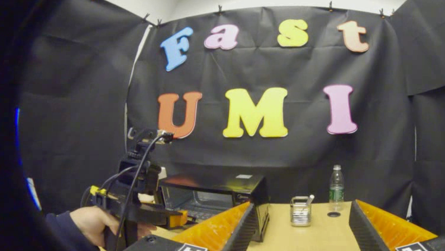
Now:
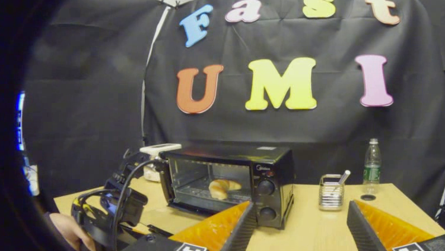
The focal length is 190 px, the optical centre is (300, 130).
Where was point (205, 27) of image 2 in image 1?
[185, 51]
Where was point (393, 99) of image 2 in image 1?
[357, 126]
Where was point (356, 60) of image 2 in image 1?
[325, 90]
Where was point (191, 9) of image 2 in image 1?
[172, 30]
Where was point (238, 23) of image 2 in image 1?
[216, 50]
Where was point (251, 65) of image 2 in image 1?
[228, 93]
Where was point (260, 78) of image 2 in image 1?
[236, 107]
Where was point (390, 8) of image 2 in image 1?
[360, 34]
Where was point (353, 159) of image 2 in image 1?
[321, 181]
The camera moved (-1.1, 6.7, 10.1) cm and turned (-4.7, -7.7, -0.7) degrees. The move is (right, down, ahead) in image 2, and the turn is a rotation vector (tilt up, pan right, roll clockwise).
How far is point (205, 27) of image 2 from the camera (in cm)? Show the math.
In image 1: (185, 51)
Lens distortion: too large to triangulate
Depth ≈ 94.4 cm
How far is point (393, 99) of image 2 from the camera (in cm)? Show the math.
In image 1: (357, 126)
Lens distortion: too large to triangulate
Depth ≈ 82.6 cm
